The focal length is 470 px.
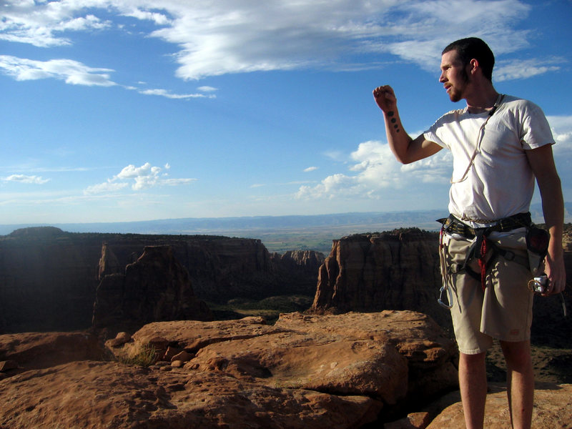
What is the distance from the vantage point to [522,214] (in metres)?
3.47

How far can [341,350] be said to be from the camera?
19.7ft

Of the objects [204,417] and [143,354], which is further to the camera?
[143,354]

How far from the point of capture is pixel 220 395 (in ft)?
14.1

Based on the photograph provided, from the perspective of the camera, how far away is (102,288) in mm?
35125

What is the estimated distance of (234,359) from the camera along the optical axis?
575cm

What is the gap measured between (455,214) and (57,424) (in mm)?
3513

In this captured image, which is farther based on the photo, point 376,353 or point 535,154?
point 376,353

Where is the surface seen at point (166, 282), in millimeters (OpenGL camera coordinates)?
(-8819, -5058, -34719)

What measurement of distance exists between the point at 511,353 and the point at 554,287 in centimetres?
69

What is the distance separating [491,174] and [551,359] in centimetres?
3325

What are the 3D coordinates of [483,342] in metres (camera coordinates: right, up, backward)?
(1.54, -1.00, -3.66)

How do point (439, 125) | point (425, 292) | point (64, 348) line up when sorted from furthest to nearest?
point (425, 292)
point (64, 348)
point (439, 125)

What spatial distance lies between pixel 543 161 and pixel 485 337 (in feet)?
4.62

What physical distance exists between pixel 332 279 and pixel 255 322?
137 feet

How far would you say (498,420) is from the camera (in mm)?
4402

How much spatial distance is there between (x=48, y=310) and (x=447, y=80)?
5333 cm

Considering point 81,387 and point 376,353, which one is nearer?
point 81,387

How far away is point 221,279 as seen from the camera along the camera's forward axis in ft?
230

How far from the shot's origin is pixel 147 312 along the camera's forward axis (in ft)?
112

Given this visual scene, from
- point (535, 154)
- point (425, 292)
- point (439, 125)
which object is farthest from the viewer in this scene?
point (425, 292)

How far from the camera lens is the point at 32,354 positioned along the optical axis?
18.4ft

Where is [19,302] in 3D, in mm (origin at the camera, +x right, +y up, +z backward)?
(-28006, -9285, -49281)
